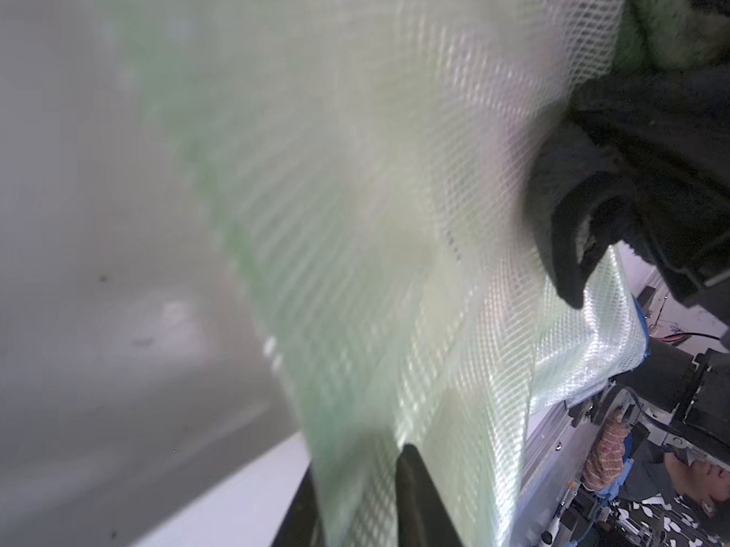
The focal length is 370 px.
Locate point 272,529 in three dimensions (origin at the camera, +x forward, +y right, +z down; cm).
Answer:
(11.1, -2.7, 7.0)

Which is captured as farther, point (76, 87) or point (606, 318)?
point (606, 318)

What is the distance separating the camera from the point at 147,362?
0.07m

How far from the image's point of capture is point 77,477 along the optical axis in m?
0.07

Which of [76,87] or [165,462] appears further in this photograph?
[165,462]

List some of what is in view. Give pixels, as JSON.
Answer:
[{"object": "mesh", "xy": [360, 217]}]

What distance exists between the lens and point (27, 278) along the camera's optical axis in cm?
5.2

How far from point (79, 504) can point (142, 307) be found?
0.04 metres

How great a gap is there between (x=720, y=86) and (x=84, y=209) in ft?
0.53

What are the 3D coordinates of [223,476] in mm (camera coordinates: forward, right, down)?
(91, -34, 46)

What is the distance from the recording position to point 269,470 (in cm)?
10.1

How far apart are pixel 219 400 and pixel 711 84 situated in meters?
0.16

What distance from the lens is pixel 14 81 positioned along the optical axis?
0.04 meters

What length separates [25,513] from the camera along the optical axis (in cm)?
6.4

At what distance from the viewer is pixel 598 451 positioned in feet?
2.25

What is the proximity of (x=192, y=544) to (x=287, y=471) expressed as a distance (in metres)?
0.03

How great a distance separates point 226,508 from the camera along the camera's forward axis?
0.10 meters

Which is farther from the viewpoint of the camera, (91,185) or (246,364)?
(246,364)
